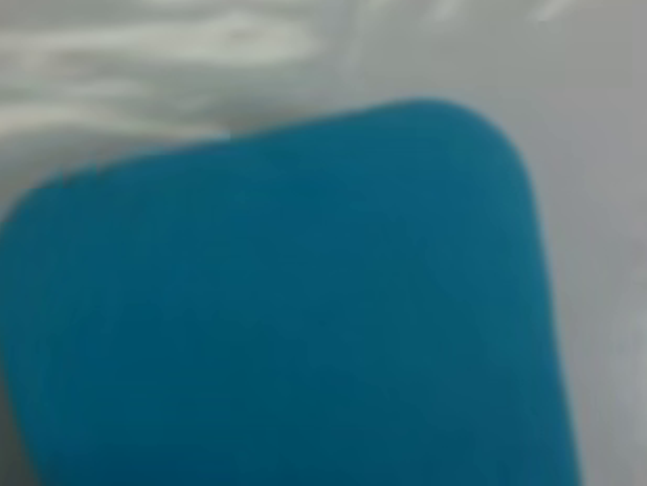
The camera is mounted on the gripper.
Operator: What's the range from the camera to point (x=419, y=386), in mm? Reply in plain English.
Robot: Roughly 109 mm.
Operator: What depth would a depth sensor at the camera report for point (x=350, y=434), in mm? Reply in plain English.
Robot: That's 109 mm.
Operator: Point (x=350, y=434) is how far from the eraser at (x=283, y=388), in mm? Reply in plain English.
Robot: Best guess: 7 mm.
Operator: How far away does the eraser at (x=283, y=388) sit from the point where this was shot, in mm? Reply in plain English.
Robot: Looks like 108 mm.
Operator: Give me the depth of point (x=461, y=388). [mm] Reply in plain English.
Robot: I'd estimate 110 mm.
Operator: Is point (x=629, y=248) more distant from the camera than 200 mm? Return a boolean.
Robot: False
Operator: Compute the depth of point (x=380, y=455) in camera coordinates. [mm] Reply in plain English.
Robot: It's roughly 109 mm from the lens.
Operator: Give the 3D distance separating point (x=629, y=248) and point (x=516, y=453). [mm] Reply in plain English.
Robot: Looks like 26 mm.
